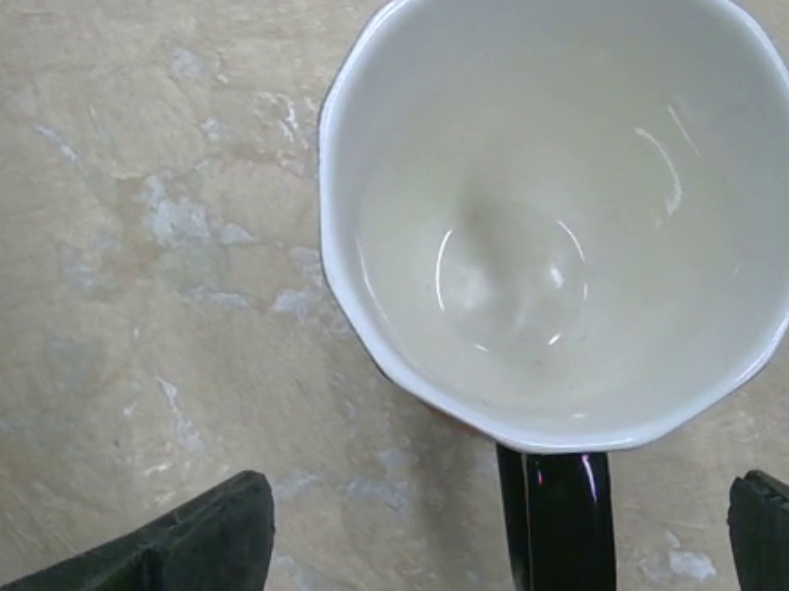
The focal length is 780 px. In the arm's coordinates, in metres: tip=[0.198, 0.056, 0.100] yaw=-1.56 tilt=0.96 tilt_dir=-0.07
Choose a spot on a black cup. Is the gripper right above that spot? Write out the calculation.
Black cup: pixel (554, 485)
Going straight down, the gripper lands at: (473, 474)
Offset right in the picture ≈ 0.009 m
Offset up in the picture ≈ 0.000 m
Picture right, in the arm's axes = (cos(yaw), sin(yaw)) = (cos(-1.56), sin(-1.56)) = (0.011, -1.000)
Picture up, in the arm's axes = (-sin(yaw), cos(yaw)) = (1.000, 0.011)
Move = offset right × picture right + offset up × picture up = 0.009 × (0.011, -1.000) + 0.000 × (1.000, 0.011) = (0.000, -0.009) m
Target = tip + move = (0.198, 0.056) + (0.000, -0.009) = (0.198, 0.047) m
Length of the move = √(0.000² + (-0.009)²) = 0.009 m
Lined up (within 0.02 m)? 0.009 < 0.02, so yes
